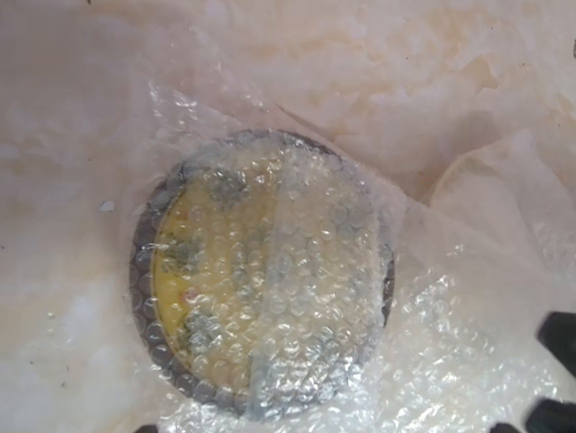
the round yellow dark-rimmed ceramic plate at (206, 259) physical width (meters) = 0.16
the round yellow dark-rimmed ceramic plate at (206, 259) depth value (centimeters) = 20
